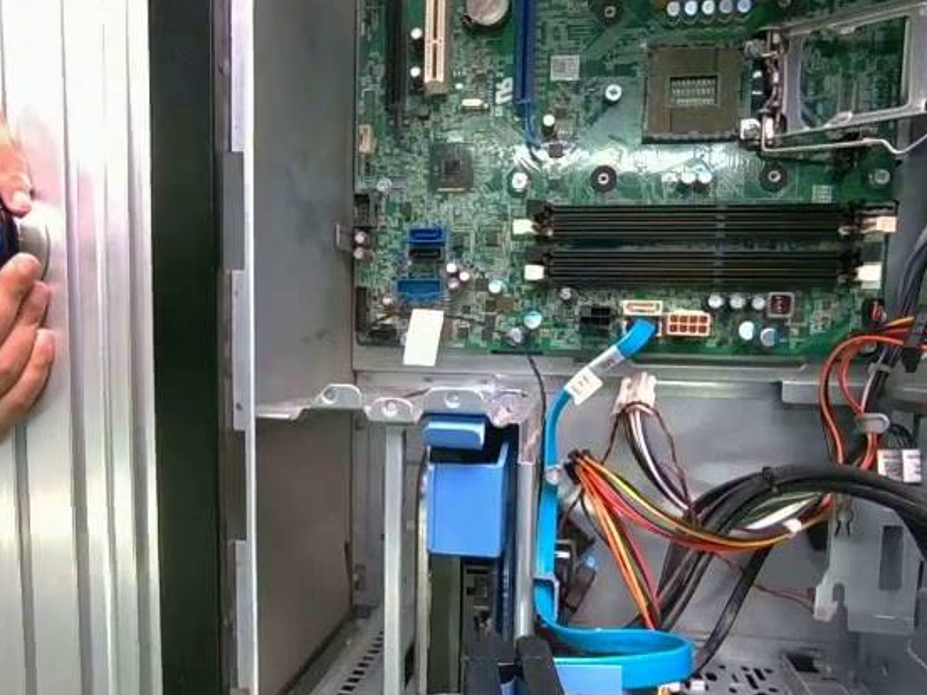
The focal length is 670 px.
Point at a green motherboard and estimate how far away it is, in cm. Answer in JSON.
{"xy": [563, 182], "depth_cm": 31.0}
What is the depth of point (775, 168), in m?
0.29
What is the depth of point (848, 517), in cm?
26.3
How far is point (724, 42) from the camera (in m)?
0.29
